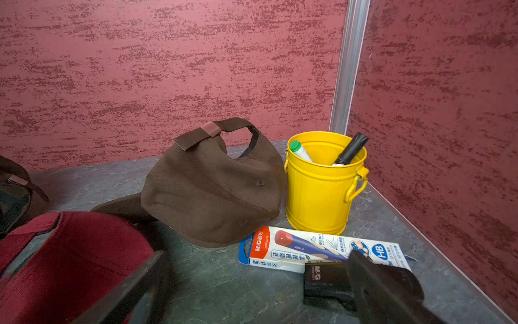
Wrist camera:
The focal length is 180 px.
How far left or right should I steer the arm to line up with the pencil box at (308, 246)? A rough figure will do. Roughly 62 millimetres to the right.
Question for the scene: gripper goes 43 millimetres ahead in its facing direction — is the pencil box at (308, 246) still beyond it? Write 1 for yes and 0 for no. 1
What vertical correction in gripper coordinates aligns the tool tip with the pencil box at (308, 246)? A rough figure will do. Go 110 millimetres down.
